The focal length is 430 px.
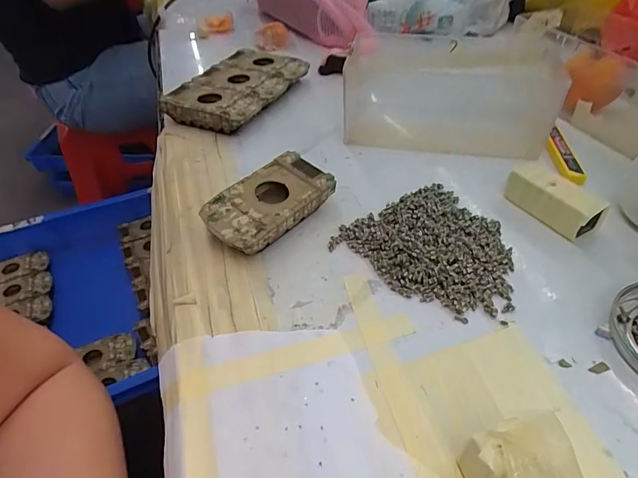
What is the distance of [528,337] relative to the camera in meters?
0.25

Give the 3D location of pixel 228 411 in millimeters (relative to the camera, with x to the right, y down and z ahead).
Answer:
(-46, 88, 220)

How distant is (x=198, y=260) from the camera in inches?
11.56

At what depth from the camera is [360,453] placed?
206 mm

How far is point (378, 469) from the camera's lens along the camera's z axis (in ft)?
0.66

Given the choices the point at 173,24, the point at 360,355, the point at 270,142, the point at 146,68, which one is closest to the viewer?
the point at 360,355

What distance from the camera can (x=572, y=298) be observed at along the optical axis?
268mm

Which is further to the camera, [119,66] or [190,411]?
[119,66]

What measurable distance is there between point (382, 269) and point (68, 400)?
20.5cm

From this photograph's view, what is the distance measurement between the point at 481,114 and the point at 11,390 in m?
0.44

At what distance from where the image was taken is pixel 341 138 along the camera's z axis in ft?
1.33

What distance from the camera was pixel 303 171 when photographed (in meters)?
0.33

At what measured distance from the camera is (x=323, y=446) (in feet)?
0.69

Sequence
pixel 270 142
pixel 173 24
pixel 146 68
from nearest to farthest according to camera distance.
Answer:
pixel 270 142
pixel 173 24
pixel 146 68

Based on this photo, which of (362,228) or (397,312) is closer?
(397,312)

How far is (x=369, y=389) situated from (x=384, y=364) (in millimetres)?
17

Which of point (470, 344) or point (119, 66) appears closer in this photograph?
point (470, 344)

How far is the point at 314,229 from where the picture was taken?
1.058 feet

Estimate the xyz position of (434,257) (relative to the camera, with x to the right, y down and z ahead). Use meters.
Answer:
(0.076, 0.012, 0.282)

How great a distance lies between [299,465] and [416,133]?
1.111ft

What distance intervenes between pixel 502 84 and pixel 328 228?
24.5cm

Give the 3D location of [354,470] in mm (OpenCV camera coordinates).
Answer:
(16, 108, 201)

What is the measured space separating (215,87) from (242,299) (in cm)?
27.4
